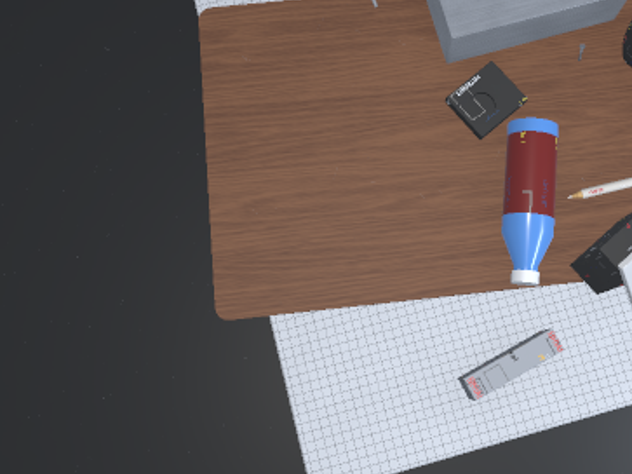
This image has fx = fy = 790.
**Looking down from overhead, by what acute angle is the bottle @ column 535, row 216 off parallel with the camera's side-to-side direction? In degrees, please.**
84°.

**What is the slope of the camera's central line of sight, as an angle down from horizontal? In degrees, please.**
80°.

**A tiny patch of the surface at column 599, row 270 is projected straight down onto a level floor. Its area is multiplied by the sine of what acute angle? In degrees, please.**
0°.

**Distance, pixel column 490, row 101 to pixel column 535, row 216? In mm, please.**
157 millimetres.

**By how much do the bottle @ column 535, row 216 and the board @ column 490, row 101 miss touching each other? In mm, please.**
11 millimetres.

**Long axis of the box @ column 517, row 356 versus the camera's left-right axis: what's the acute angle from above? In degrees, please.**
28°.

